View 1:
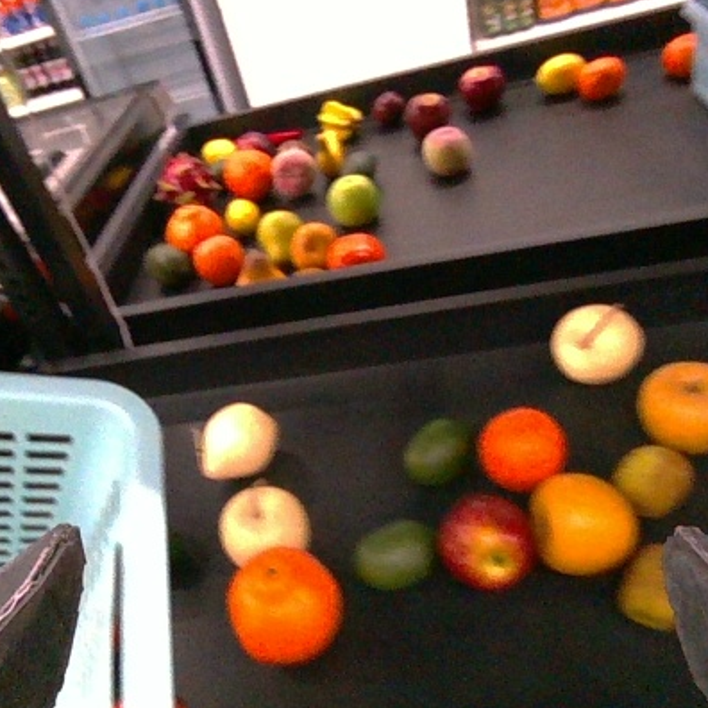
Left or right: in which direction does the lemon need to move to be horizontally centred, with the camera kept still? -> right
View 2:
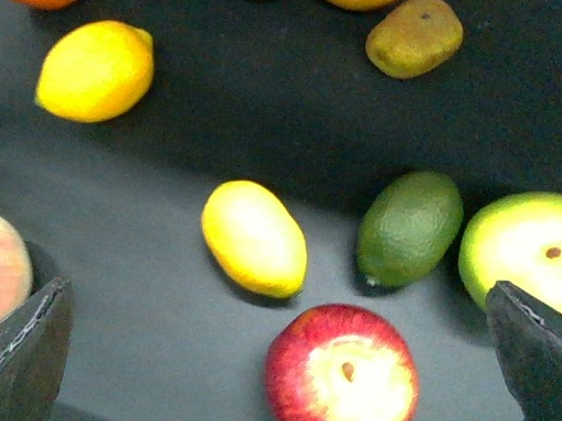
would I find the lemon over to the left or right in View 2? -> left
